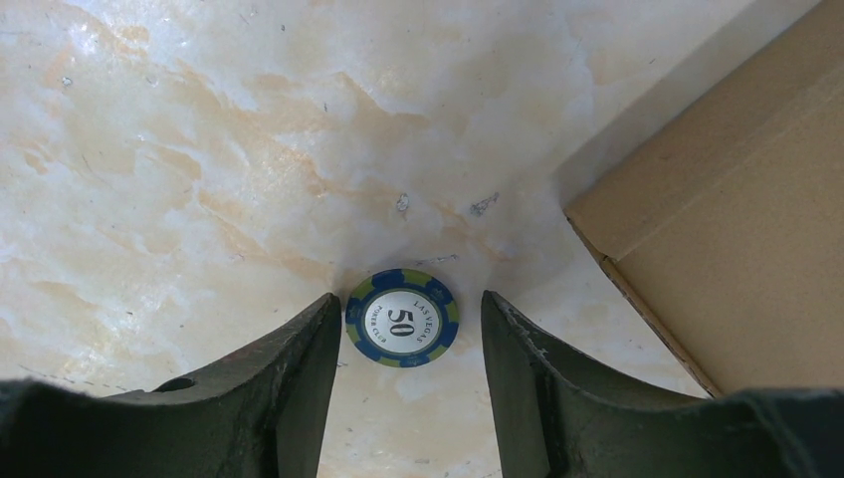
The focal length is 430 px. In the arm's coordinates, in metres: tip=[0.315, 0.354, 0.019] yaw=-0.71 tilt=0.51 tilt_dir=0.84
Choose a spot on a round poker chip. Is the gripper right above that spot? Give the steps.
Round poker chip: at (402, 319)
Where the gripper would land: (410, 301)
Gap right in the picture: about -0.002 m
Gap up in the picture: about -0.006 m
Picture right, in the arm's axes = (cos(yaw), sin(yaw)) = (cos(-0.71), sin(-0.71)) = (0.758, -0.652)
Picture up, in the arm's axes = (-sin(yaw), cos(yaw)) = (0.652, 0.758)
Move = gap right * picture right + gap up * picture up = -0.002 * (0.758, -0.652) + (-0.006) * (0.652, 0.758) = (-0.005, -0.003) m
New position = tip + move = (0.315, 0.354) + (-0.005, -0.003) = (0.310, 0.351) m
Distance to move = sqrt((-0.005)^2 + (-0.003)^2) = 0.006 m
Lined up (within 0.02 m)? 0.006 < 0.02, so yes
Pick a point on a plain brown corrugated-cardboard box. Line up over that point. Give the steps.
Plain brown corrugated-cardboard box: at (708, 223)
Where the gripper would land: (410, 301)
Gap right in the picture: about 0.096 m
Gap up in the picture: about 0.030 m
Picture right, in the arm's axes = (cos(yaw), sin(yaw)) = (cos(-0.71), sin(-0.71)) = (0.758, -0.652)
Picture up, in the arm's axes = (-sin(yaw), cos(yaw)) = (0.652, 0.758)
Move = gap right * picture right + gap up * picture up = 0.096 * (0.758, -0.652) + 0.030 * (0.652, 0.758) = (0.092, -0.040) m
New position = tip + move = (0.315, 0.354) + (0.092, -0.040) = (0.407, 0.314) m
Distance to move = sqrt(0.092^2 + (-0.040)^2) = 0.100 m
Lined up already (within 0.02 m)? 0.100 >= 0.02, so no
